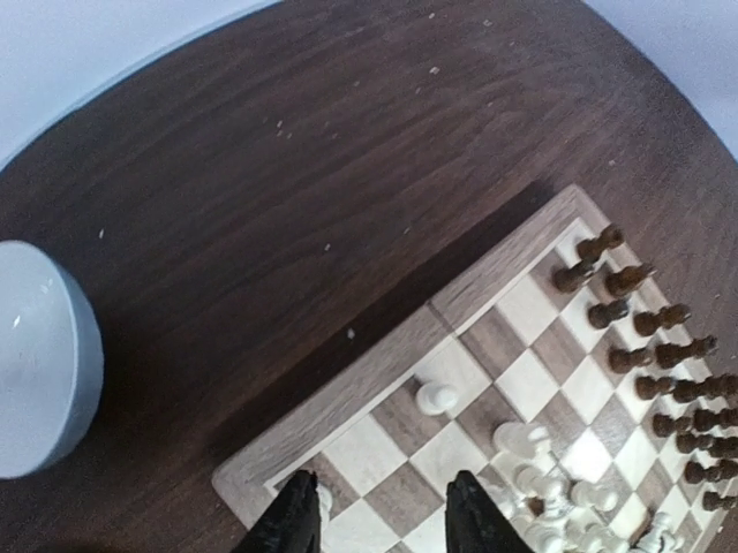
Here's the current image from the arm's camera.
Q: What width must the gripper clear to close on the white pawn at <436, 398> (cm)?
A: Approximately 2.0 cm.
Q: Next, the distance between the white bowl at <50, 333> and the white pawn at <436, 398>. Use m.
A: Approximately 0.214 m.
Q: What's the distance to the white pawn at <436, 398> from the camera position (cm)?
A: Approximately 17.9 cm.
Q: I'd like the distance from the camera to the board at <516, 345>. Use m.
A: Approximately 0.199 m.
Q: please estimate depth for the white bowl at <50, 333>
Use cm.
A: Approximately 16.3 cm.
